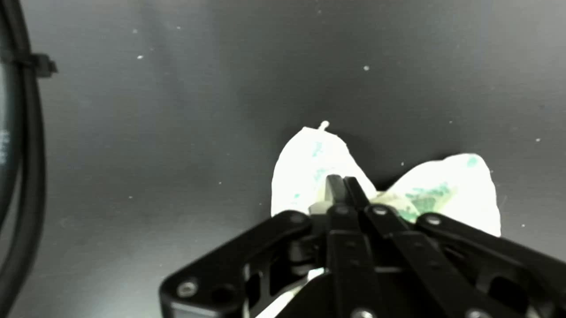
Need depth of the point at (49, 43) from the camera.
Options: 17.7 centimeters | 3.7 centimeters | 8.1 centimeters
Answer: 17.7 centimeters
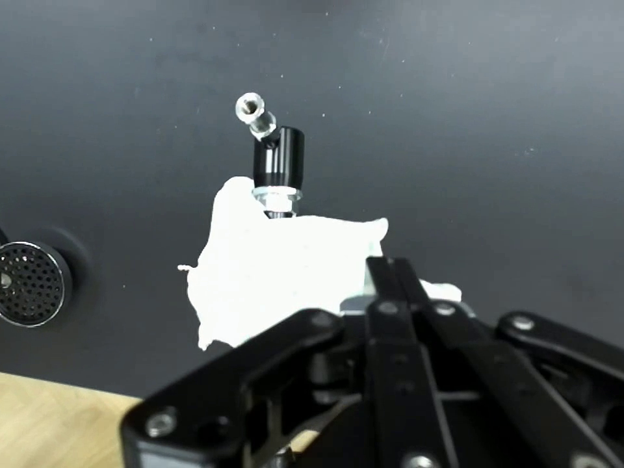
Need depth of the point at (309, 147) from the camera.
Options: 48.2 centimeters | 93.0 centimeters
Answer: 48.2 centimeters
